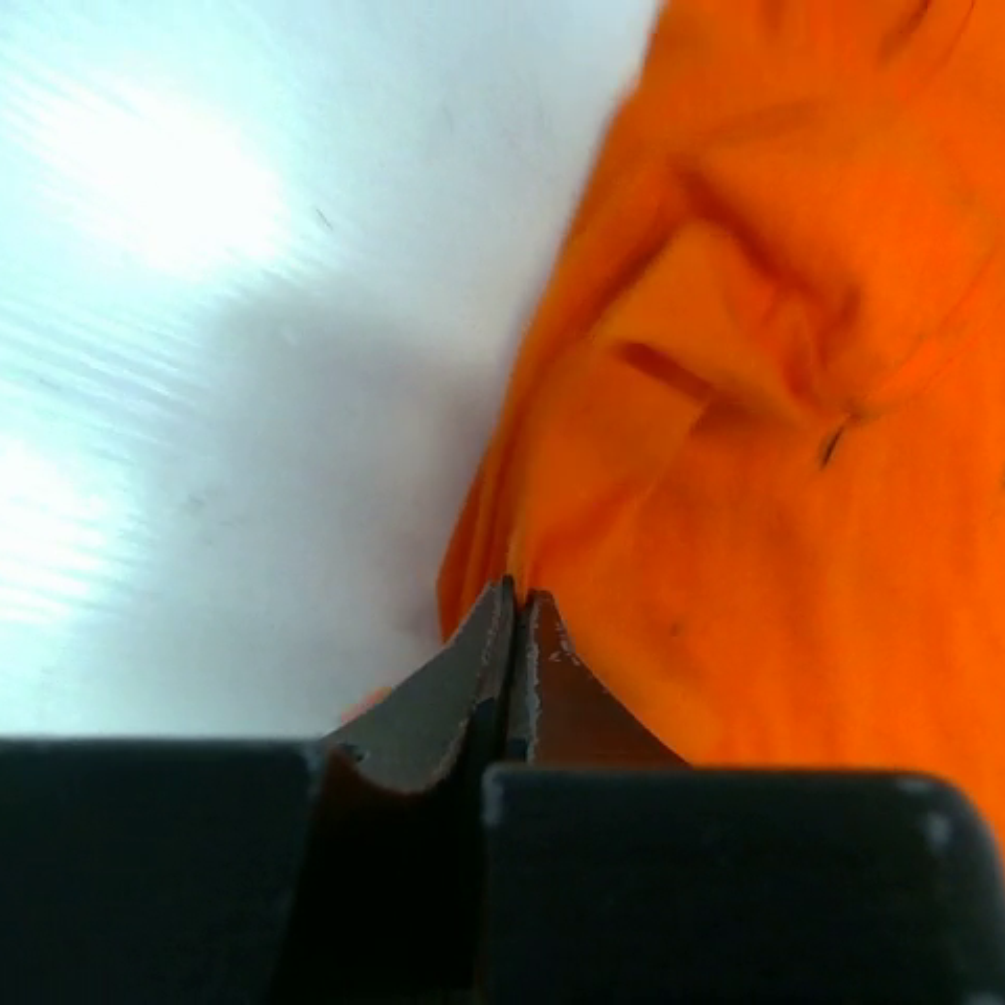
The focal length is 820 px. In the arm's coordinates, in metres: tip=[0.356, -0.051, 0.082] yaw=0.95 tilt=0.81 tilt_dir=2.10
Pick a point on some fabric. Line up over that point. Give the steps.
Fabric: pixel (855, 465)
Going straight down, the gripper lands at: (434, 541)
Error right in the image ≈ 0.124 m
Error up in the image ≈ 0.016 m
Image right, in the arm's axes = (cos(yaw), sin(yaw)) = (cos(0.95), sin(0.95)) = (0.582, 0.813)
Image up, in the arm's axes = (-sin(yaw), cos(yaw)) = (-0.813, 0.582)
Move = error right × image right + error up × image up = 0.124 × (0.582, 0.813) + 0.016 × (-0.813, 0.582) = (0.059, 0.110) m
Goal = tip + move = (0.356, -0.051) + (0.059, 0.110) = (0.415, 0.059) m
Length of the move = √(0.059² + 0.110²) = 0.125 m
Lined up already (within 0.02 m)? 0.125 ≥ 0.02, so no
